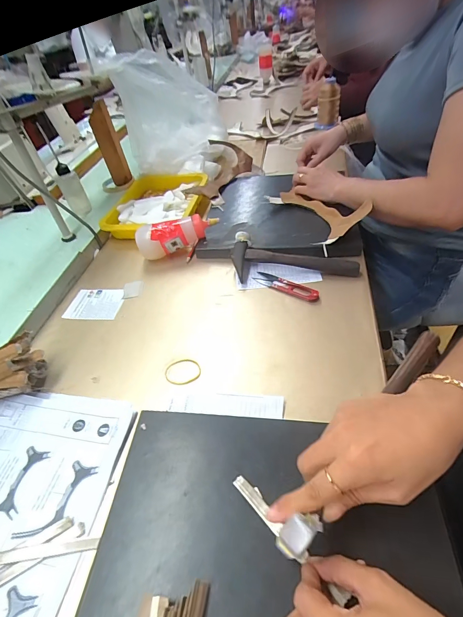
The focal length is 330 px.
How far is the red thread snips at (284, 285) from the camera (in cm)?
53.8
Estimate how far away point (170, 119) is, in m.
0.76
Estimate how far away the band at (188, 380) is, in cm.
44.8
